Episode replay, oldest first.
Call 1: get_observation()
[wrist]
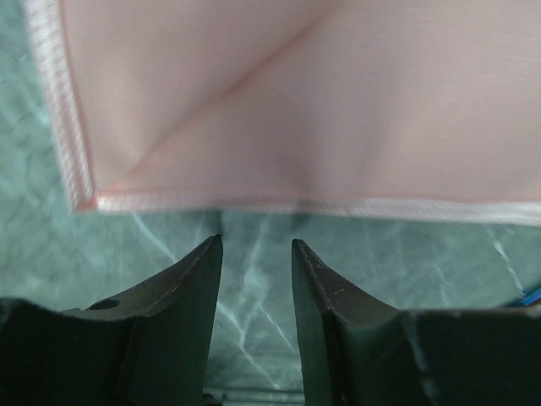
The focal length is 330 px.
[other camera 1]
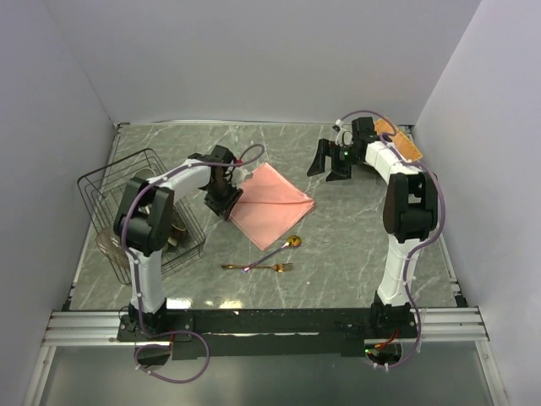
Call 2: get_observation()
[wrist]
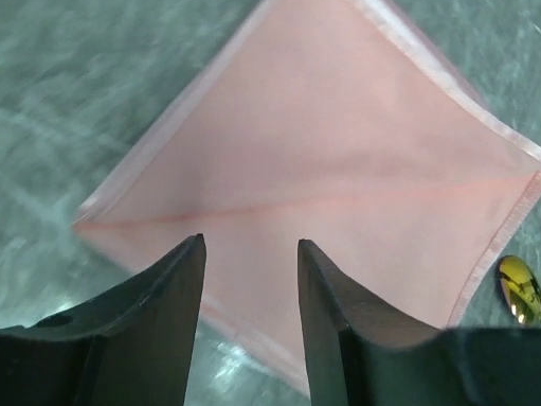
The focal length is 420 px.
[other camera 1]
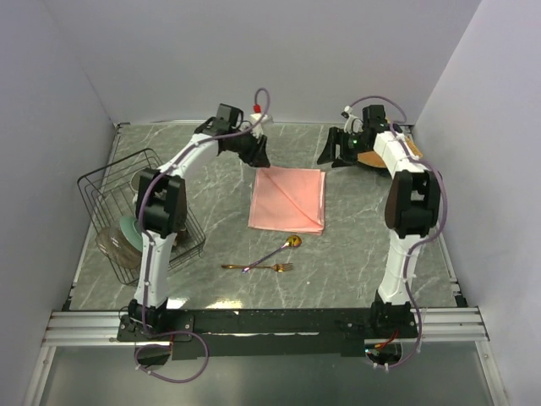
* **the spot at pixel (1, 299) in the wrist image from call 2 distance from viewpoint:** 0.212 m
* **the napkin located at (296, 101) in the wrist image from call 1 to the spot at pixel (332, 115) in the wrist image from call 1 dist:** 0.015 m
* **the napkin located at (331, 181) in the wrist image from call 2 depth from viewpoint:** 0.275 m
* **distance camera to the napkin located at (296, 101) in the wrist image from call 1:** 0.120 m
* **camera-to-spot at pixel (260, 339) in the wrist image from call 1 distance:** 0.216 m
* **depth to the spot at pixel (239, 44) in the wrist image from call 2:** 0.258 m
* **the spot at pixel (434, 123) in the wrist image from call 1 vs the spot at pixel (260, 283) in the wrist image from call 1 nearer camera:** the spot at pixel (434, 123) in the wrist image from call 1
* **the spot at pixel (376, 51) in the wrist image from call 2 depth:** 0.290 m
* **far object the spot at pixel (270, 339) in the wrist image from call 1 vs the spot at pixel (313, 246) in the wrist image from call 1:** the spot at pixel (270, 339) in the wrist image from call 1
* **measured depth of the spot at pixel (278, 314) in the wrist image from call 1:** 0.201 m
